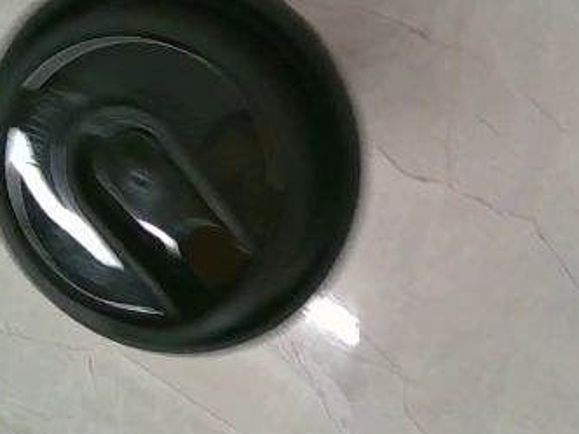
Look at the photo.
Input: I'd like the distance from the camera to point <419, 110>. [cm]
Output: 25.3 cm from the camera.
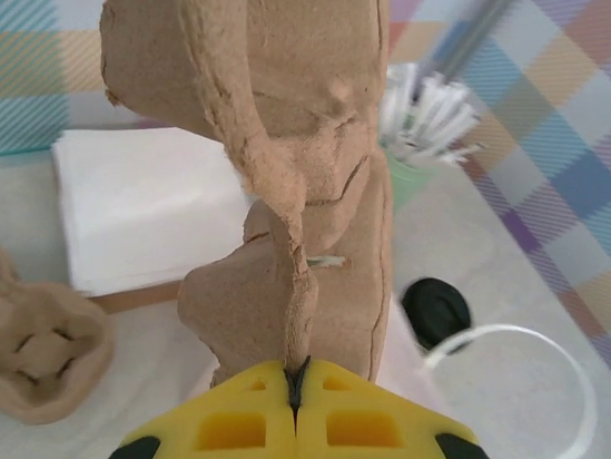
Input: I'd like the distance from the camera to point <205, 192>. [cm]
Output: 53.4 cm from the camera.
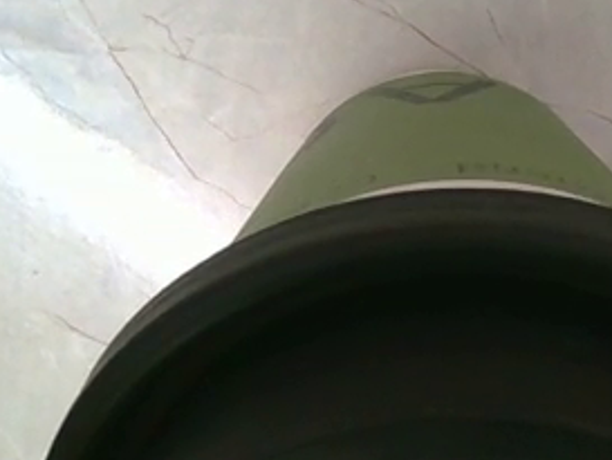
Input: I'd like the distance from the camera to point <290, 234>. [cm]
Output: 8.4 cm from the camera.
